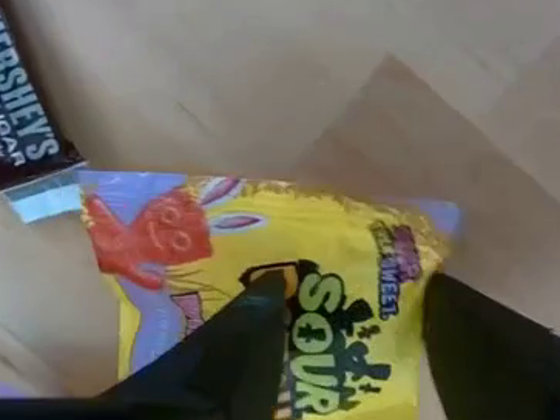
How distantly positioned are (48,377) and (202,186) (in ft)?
0.21

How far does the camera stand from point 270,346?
0.267ft

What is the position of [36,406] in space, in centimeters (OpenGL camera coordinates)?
(-1.7, -1.4, -3.6)

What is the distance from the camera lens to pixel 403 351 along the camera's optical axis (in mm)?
103

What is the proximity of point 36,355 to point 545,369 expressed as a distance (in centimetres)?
11.0

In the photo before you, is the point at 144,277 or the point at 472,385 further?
the point at 144,277

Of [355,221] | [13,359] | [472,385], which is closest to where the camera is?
[472,385]

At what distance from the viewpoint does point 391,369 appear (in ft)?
0.34

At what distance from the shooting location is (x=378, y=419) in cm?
10.8

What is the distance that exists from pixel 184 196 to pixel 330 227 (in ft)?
0.10

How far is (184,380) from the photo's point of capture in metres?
0.06

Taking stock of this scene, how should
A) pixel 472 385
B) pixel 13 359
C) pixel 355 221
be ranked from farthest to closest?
pixel 13 359, pixel 355 221, pixel 472 385

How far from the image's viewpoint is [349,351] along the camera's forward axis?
4.14 inches

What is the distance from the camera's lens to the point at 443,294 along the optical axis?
0.301 feet

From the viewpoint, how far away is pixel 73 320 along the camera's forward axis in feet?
0.38

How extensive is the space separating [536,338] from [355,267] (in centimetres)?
3.8

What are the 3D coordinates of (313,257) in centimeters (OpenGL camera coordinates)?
(0.7, -1.0, -10.2)

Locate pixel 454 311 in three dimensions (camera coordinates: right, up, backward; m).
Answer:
(0.031, -0.018, -0.086)

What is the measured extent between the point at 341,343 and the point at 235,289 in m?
0.03

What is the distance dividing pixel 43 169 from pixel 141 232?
0.073 ft

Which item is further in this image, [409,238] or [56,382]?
[56,382]

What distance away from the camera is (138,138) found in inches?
4.47
